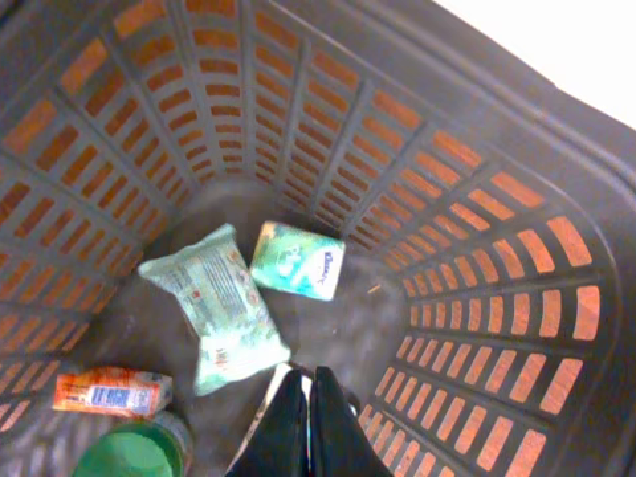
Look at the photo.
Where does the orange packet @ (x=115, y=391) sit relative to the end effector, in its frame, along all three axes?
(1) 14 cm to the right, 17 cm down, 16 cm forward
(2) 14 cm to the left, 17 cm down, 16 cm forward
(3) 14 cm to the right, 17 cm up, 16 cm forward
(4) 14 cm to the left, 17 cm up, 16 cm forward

2

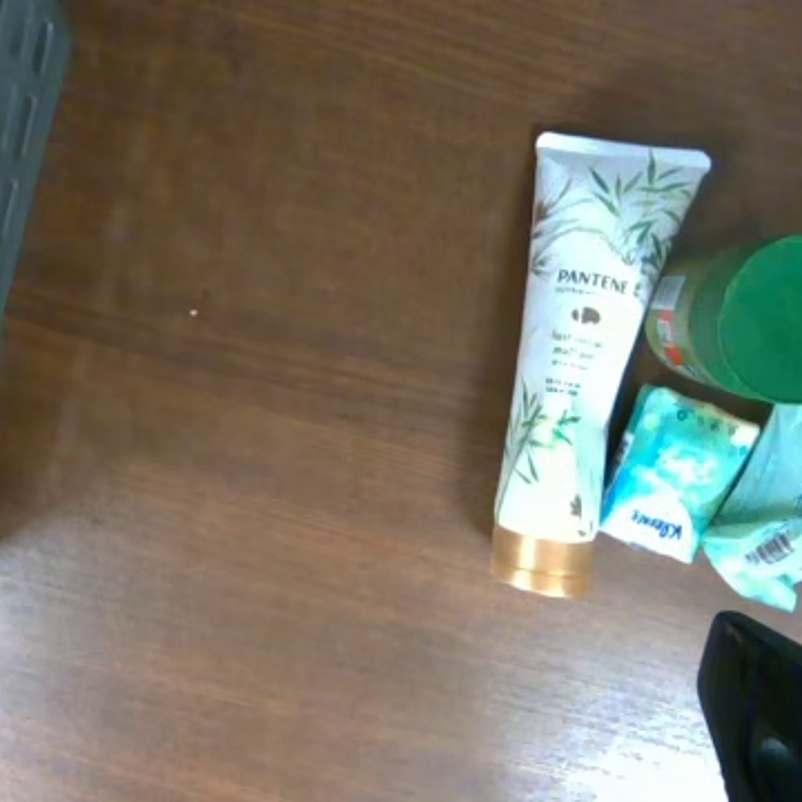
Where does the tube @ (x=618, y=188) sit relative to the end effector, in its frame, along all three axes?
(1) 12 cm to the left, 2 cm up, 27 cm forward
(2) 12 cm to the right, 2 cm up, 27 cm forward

2

